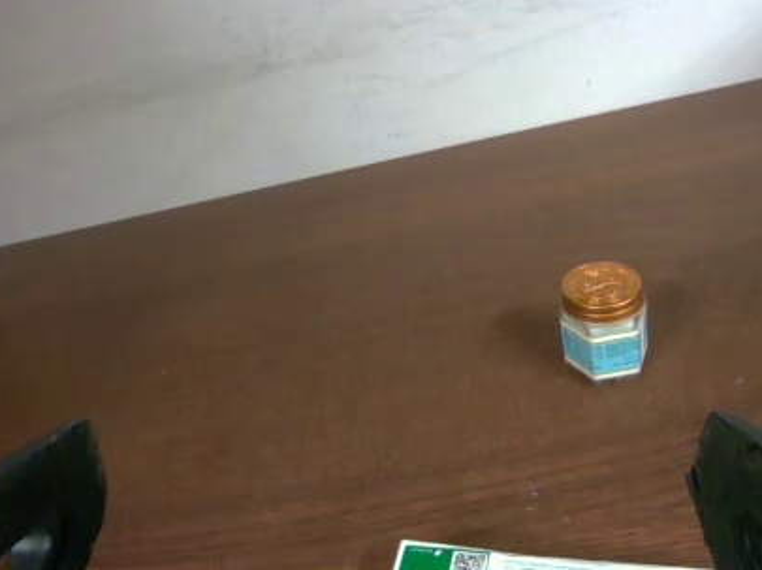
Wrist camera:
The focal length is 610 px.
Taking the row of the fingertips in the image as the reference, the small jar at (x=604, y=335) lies above it.
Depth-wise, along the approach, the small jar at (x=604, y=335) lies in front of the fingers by 17.7 centimetres.
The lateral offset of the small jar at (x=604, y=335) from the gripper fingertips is 9.9 centimetres right.
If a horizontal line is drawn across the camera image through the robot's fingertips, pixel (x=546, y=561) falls below it.
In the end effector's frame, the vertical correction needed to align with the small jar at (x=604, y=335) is 10.5 centimetres down.
